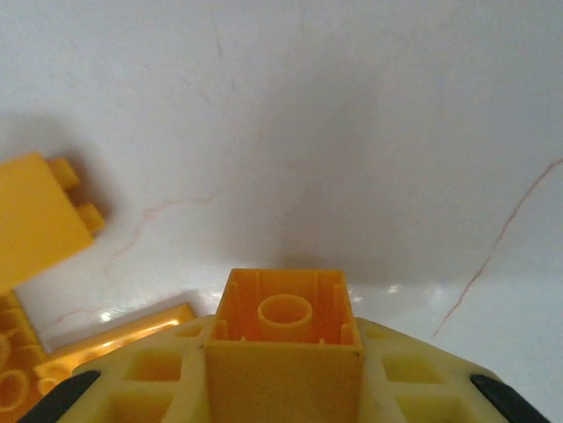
Determine how far the end effector tips are from the yellow lego seen at column 284, row 310. Tell me briefly. Answer: 0.4 inches from the fingertips.
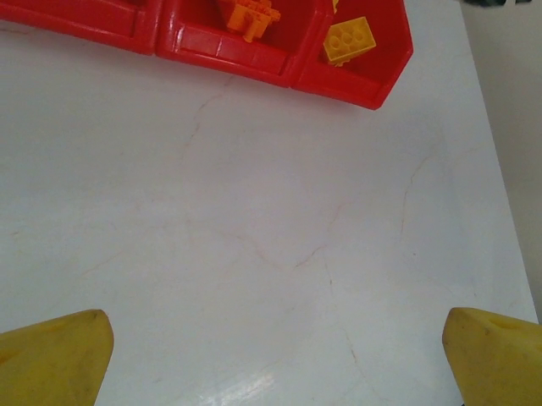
Determine how far the end effector tips are from the tray seen at column 221, row 46. Tell me briefly. Answer: 8.8 inches from the fingertips.
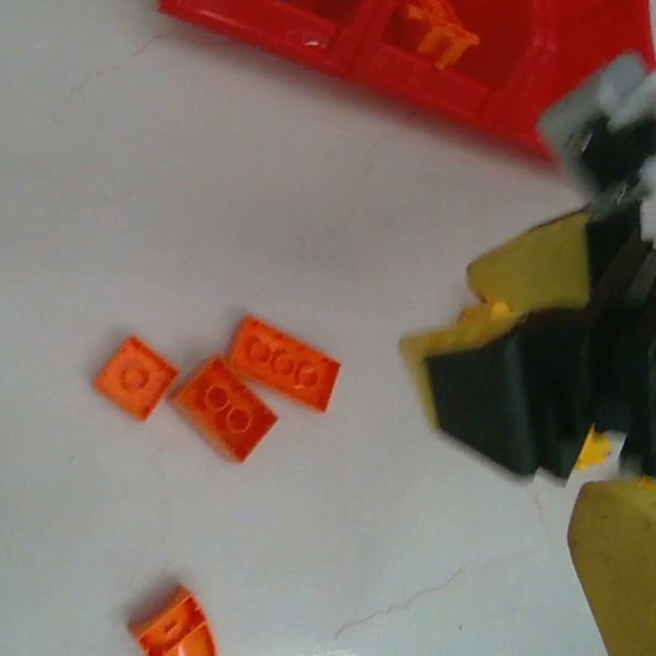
Determine how far the end effector tips are from the orange legos seen at column 221, row 388. Tell me briefly. Answer: 8.3 inches from the fingertips.
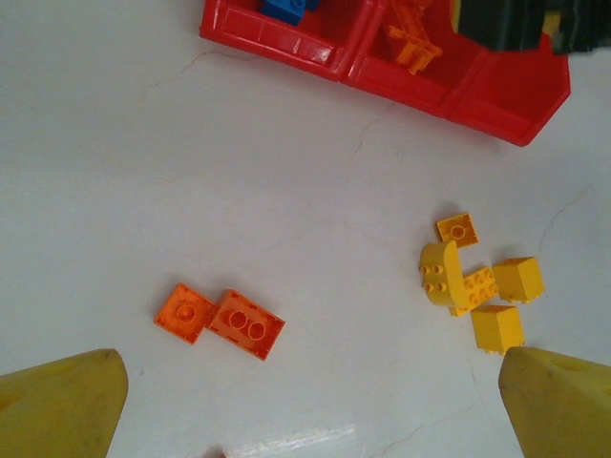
Determine how far the end effector tips are from the tray seen at column 496, row 86. Tell me briefly. Answer: 17.4 inches from the fingertips.
